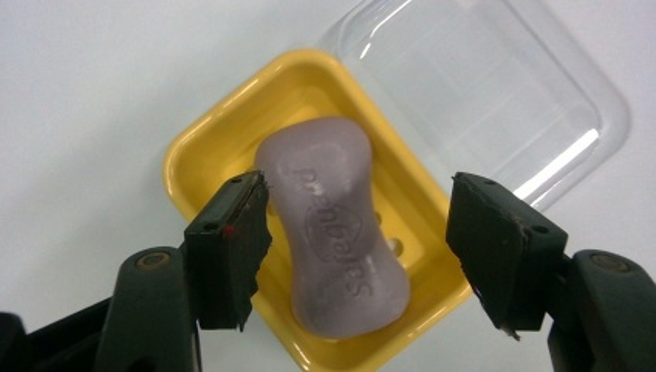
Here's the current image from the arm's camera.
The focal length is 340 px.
What is the true 3D distance from the yellow dish seen at [203, 146] to the soap seen at [333, 233], in metres? A rough figure will do. Format: JSON
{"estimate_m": 0.07}

What is the true 3D distance from the spot at pixel [81, 292] to the spot at pixel [280, 112], in metres? A rough figure will do. Format: JSON
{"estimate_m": 0.14}

What is the true 3D distance from the spot at pixel [84, 99] to the spot at pixel [64, 200], in metres? A rough figure will do. Format: JSON
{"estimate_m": 0.05}

What is the true 3D distance from the spot at pixel [519, 189] to the spot at pixel [622, 183], in metres? A rough figure will do. Format: JSON
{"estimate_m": 0.05}

